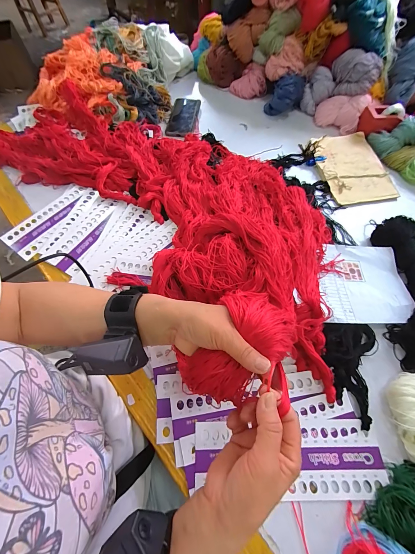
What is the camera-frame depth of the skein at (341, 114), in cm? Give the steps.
Edge pixels: (317, 105), (376, 102)
True span across the line of sight ≈ 15.6 cm
Span in pixels = √((376 - 317)² + (105 - 102)²) = 59 px
Focal length ≈ 240 px
Depth = focal length × true span / span in pixels = 240 × 15.6 / 59 = 63.5 cm
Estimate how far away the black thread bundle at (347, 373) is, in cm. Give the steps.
Edge pixels: (362, 324), (362, 429)
True span across the line of sight ≈ 15.6 cm
Span in pixels = 429 - 324 = 105 px
Depth = focal length × true span / span in pixels = 240 × 15.6 / 105 = 35.7 cm
